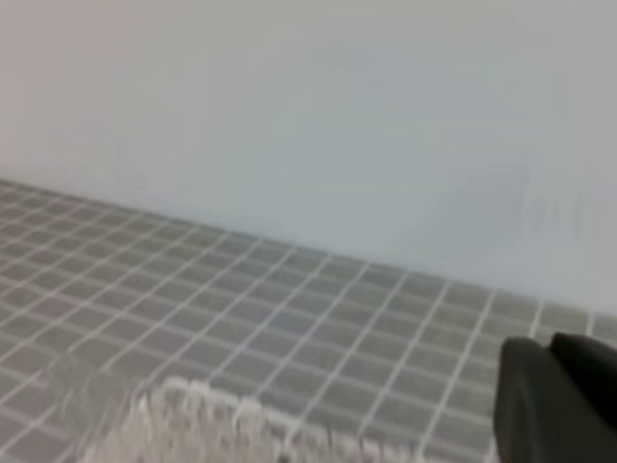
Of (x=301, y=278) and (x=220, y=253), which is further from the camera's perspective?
(x=220, y=253)

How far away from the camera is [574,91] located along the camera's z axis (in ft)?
1.89

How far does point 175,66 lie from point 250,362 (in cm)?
37.8

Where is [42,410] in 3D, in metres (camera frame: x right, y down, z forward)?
(-0.218, 0.147, 0.525)

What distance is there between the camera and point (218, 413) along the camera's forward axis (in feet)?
1.32

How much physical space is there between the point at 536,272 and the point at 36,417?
1.609 feet

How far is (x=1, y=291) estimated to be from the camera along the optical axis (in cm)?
69.9

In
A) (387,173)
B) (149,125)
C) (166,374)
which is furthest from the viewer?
(149,125)

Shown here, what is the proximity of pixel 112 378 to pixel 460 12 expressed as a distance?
0.45 metres

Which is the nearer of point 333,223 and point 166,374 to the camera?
point 166,374

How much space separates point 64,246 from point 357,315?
38.4 centimetres

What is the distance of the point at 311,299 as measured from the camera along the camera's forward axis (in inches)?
26.65

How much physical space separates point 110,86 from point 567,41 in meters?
0.54

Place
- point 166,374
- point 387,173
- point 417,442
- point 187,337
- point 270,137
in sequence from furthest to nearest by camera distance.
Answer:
point 270,137 > point 387,173 > point 187,337 > point 166,374 > point 417,442

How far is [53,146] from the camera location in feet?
3.03

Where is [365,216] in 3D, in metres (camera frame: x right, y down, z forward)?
(0.064, -0.017, 0.733)

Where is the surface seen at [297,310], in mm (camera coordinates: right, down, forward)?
(-11, 81, 658)

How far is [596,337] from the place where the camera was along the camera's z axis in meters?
0.61

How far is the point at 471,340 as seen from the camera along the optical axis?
608mm

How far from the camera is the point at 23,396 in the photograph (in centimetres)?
54.0

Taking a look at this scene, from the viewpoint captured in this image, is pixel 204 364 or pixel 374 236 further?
pixel 374 236

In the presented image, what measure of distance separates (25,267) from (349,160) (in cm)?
39.2

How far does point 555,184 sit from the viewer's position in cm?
61.9
